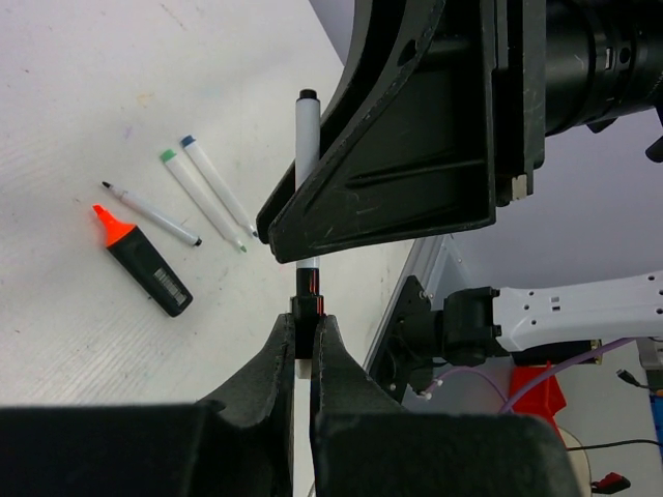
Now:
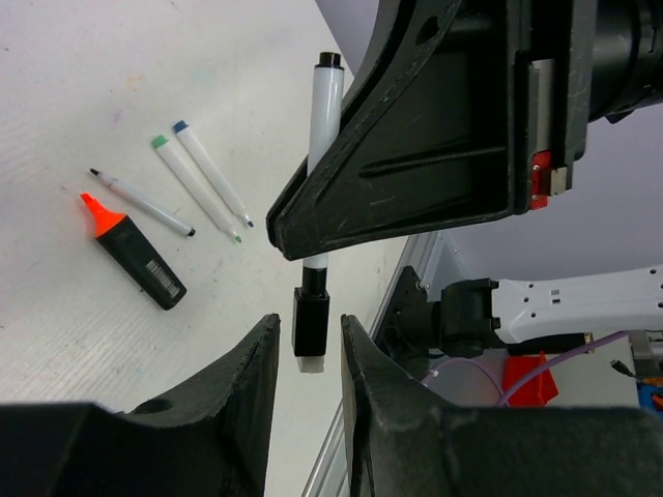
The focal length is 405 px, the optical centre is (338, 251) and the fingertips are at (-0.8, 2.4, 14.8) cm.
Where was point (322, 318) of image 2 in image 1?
[314, 320]
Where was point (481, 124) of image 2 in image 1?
[463, 138]
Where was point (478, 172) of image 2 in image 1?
[459, 181]
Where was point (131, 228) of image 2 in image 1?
[140, 238]
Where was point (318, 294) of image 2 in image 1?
[312, 295]
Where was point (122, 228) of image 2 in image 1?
[132, 238]
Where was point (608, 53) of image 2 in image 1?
[564, 72]
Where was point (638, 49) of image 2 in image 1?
[595, 66]
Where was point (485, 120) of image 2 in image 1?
[463, 133]
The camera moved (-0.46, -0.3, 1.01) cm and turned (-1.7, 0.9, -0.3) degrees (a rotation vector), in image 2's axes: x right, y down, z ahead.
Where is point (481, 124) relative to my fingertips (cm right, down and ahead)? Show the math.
In image 1: (463, 138)
Lens distortion: small
Corrected for the turn = (463, 138) rotated by (1.7, -0.9, 0.3) degrees = (458, 126)
Parallax in x = 458 - 481 = -23 px
Pixels from centre = 458 - 338 = 120 px
Depth = (focal length · move right - pixels from centre · move ahead) / parallax = (405 · (-0.46) - 120 · 1.01) / (-23) = (-186.3 - 121.2) / (-23) = -307.5 / (-23) = 13.4 cm
Right of the camera = (x - centre x) · depth / focal length = (481 - 338) · 13.4 / 405 = 4.7 cm
Down from the camera = (y - centre y) · depth / focal length = (124 - 251) · 13.4 / 405 = -4.2 cm
From the fingertips = (right, down, depth) - fingertips = (4.7, -4.2, 13.4) - (-0.8, 2.4, 14.8) = (5.5, -6.6, -1.4) cm
Between the fingers? no
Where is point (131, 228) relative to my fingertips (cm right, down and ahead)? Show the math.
In image 1: (140, 238)
Lens distortion: small
Corrected for the turn = (140, 238) rotated by (1.7, -0.9, 0.3) degrees = (132, 225)
Parallax in y = 225 - 228 = -3 px, too small to triangulate
Estimated depth ≈ 28.4 cm
Right of the camera = (x - centre x) · depth / focal length = (131 - 338) · 28.4 / 405 = -14.5 cm
Down from the camera = (y - centre y) · depth / focal length = (228 - 251) · 28.4 / 405 = -1.6 cm
From the fingertips = (right, down, depth) - fingertips = (-14.5, -1.6, 28.4) - (-0.8, 2.4, 14.8) = (-13.7, -4.0, 13.6) cm
Between the fingers? no
